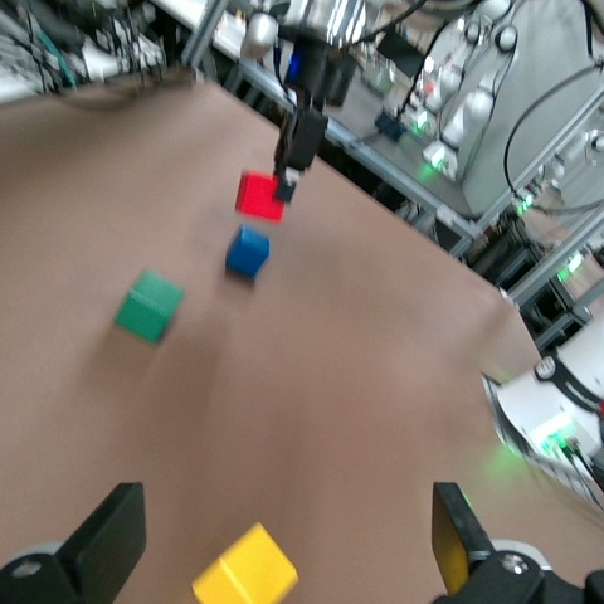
in-hand camera vertical offset from the tool axis to the yellow cube seen at (x=254, y=573) (m; count down as positive) ... +0.162
the green cube seen at (x=154, y=298) target offset from the jaw tips (m; count right and down and forward as positive) ... (-0.169, -0.040, +0.361)
end effector to the yellow cube seen at (x=254, y=573) axial (m) ... 0.199
